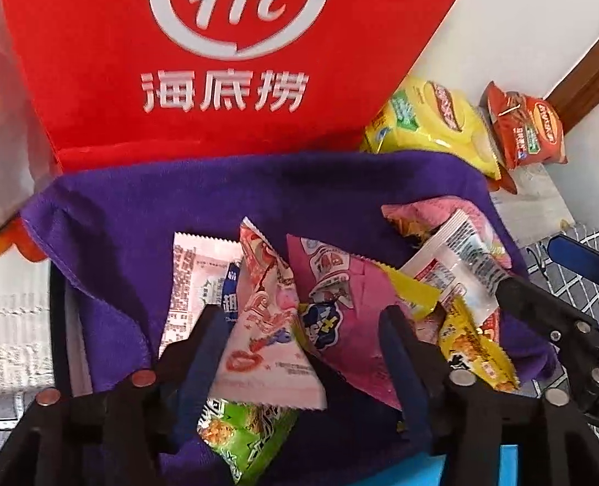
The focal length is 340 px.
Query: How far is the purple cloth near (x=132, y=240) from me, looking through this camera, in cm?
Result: 20.1 cm.
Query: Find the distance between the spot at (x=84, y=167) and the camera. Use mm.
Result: 186 mm.
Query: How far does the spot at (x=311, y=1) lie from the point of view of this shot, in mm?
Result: 133 mm.
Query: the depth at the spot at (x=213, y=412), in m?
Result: 0.136 m.
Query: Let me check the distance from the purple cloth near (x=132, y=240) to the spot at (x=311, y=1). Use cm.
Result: 17.6 cm.
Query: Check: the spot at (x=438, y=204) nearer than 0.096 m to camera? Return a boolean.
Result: False
